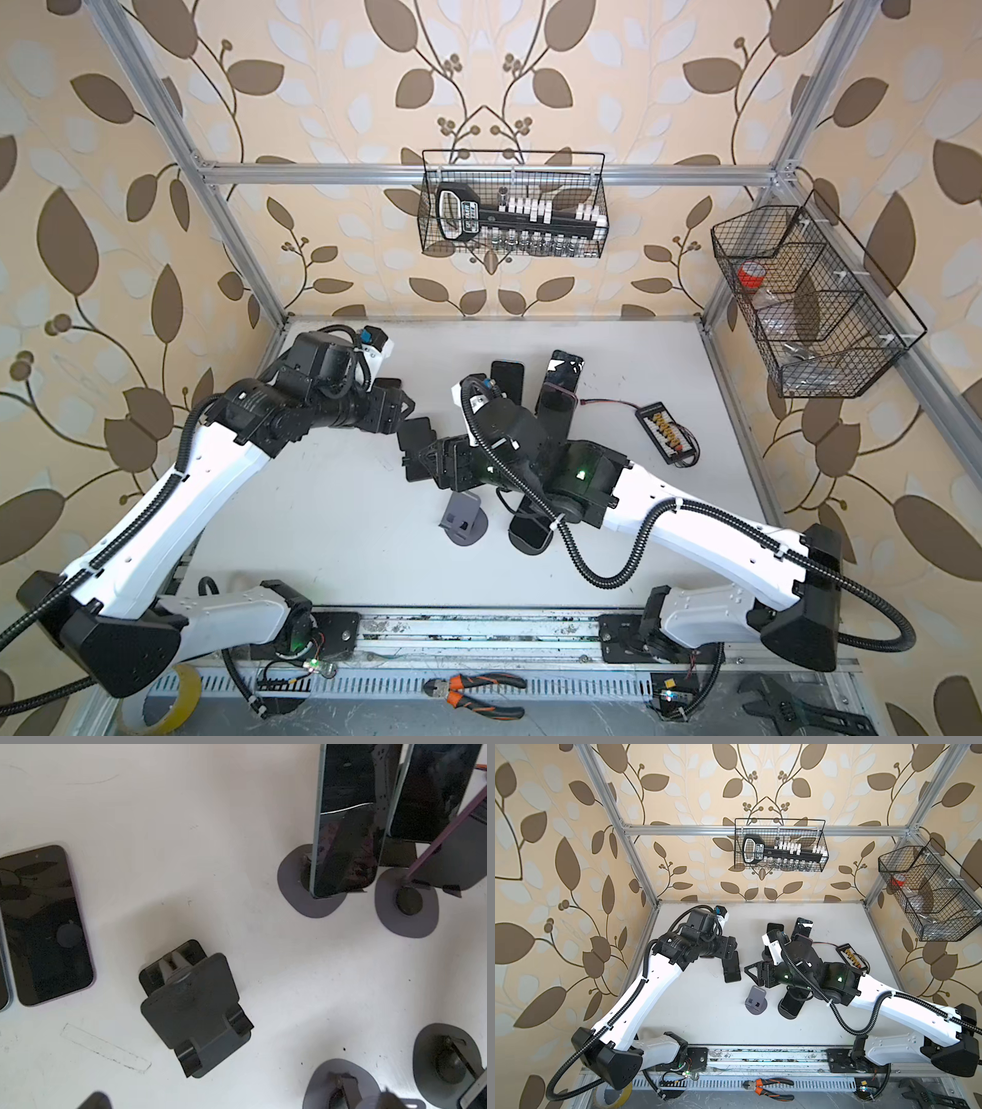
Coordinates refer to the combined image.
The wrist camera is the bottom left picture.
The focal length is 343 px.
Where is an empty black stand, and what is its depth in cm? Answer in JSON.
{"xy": [194, 1006], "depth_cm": 26.1}
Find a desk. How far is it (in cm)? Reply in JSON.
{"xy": [127, 822], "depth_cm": 39.2}
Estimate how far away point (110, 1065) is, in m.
0.328
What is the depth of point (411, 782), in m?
0.341
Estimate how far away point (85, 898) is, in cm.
36.5
